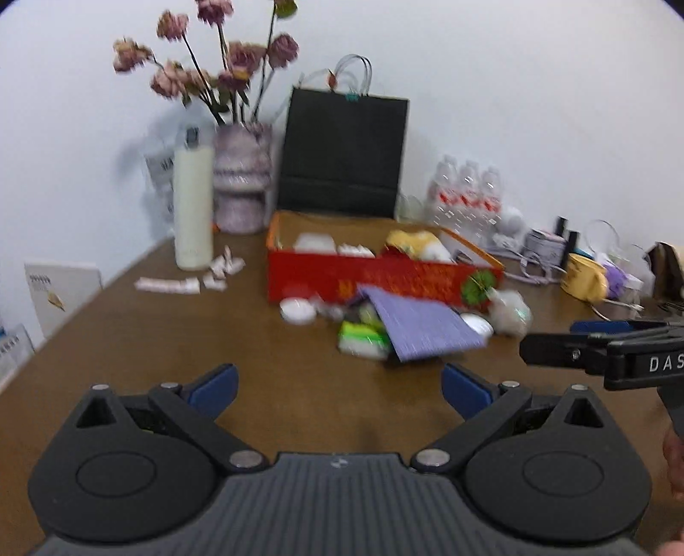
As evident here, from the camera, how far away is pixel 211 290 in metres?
0.411

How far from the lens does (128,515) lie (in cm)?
3.5

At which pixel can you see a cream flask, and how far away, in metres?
(192, 205), 0.427 metres

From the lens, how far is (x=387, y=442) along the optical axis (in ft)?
0.720

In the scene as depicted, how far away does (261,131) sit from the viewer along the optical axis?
589 millimetres

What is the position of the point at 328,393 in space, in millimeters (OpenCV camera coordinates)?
(-10, 91, 264)

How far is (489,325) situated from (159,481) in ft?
1.321

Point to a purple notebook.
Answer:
(421, 327)

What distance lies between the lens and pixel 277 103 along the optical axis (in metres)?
0.651

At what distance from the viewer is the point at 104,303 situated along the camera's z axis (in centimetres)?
33.8

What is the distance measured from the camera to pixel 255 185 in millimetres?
628

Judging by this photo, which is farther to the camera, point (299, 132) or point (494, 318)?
point (299, 132)

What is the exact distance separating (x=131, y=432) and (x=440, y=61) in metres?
0.871

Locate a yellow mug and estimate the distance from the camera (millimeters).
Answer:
(583, 276), 529 millimeters

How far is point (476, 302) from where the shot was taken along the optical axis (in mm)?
428

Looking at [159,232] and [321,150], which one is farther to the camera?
[159,232]

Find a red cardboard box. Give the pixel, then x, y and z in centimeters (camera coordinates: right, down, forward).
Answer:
(384, 278), at (5.5, -1.2, 39.5)

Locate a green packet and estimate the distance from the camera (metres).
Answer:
(362, 334), 0.320 metres

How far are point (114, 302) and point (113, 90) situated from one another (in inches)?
26.55

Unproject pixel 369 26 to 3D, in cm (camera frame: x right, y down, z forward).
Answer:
(6.9, -62.5, 57.6)

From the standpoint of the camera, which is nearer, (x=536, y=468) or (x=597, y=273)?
(x=536, y=468)

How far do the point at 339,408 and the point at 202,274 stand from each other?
0.312 meters
